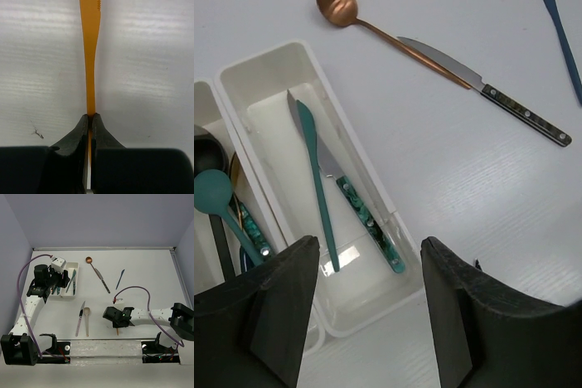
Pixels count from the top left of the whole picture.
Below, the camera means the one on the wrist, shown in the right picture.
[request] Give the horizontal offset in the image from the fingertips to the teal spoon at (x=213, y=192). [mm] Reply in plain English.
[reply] In the left-right direction, the teal spoon at (x=213, y=192) is displaced from the claw by 151mm to the left.
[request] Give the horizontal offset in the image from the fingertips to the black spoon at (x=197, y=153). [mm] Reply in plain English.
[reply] In the left-right direction, the black spoon at (x=197, y=153) is displaced from the claw by 178mm to the left.
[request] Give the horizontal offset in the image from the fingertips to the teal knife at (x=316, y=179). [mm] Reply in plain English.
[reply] In the left-right direction, the teal knife at (x=316, y=179) is displaced from the claw by 62mm to the left.
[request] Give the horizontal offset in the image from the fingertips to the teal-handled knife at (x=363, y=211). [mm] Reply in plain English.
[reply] In the left-right direction, the teal-handled knife at (x=363, y=211) is displaced from the claw by 12mm to the left.
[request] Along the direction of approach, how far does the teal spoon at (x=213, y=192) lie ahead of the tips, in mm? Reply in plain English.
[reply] To be level with the teal spoon at (x=213, y=192), the gripper must still advance 116mm.
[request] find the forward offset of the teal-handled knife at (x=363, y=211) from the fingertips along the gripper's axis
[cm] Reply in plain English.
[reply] Looking down the gripper's axis, the fingertips are behind the teal-handled knife at (x=363, y=211) by 12.0cm.
